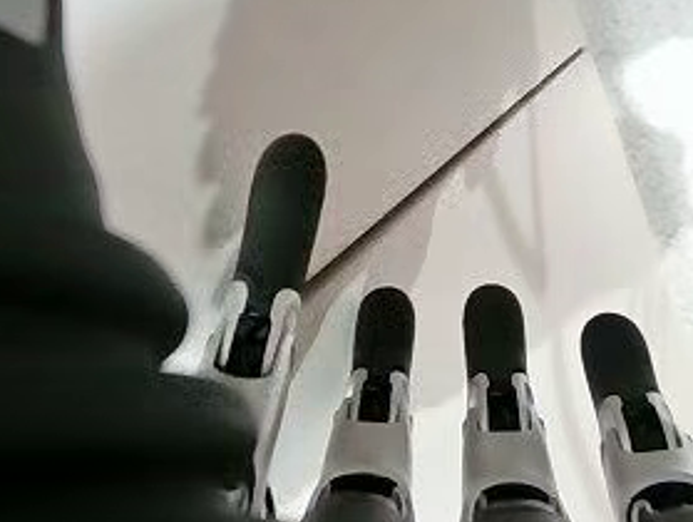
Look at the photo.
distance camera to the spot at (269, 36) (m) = 0.174
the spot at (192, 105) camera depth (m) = 0.147
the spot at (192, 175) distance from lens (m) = 0.143
